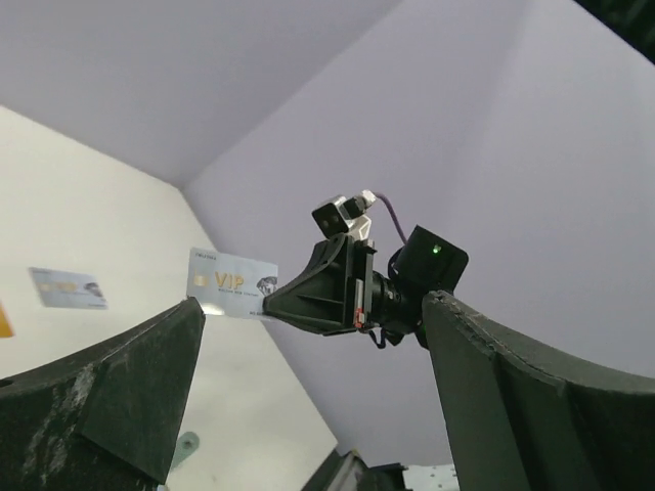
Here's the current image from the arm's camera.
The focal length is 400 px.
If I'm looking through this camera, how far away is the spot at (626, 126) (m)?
Approx. 0.765 m
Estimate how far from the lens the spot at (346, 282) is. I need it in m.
Approx. 0.398 m
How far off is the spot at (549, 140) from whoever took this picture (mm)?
Approx. 800 mm
